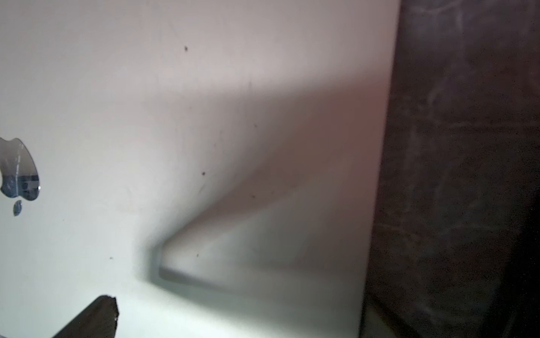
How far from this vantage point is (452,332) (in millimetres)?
96

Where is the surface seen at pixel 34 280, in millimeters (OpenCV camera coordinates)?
(-131, 58, 121)

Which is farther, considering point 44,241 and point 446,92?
point 44,241

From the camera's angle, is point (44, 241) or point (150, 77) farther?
point (44, 241)

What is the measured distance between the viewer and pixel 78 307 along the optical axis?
4.68 inches

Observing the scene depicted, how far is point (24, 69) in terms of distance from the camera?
90 millimetres

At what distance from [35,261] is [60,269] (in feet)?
0.060

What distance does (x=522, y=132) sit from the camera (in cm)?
7.9

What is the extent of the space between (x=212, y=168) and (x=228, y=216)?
0.058 feet

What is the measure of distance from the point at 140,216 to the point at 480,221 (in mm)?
115

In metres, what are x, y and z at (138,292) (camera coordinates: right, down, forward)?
(-0.061, 0.054, 0.110)

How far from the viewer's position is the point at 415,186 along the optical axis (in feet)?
0.286

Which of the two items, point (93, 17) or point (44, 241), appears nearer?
point (93, 17)

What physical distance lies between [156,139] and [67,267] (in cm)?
8.7

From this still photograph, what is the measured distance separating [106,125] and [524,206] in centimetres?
13.5

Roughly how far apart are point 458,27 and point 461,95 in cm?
1.7

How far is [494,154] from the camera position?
0.267ft

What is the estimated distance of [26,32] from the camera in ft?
0.284

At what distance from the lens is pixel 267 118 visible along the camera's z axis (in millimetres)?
79

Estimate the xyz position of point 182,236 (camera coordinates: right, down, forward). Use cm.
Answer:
(-3.5, 2.5, 9.6)

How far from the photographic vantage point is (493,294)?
0.091 metres
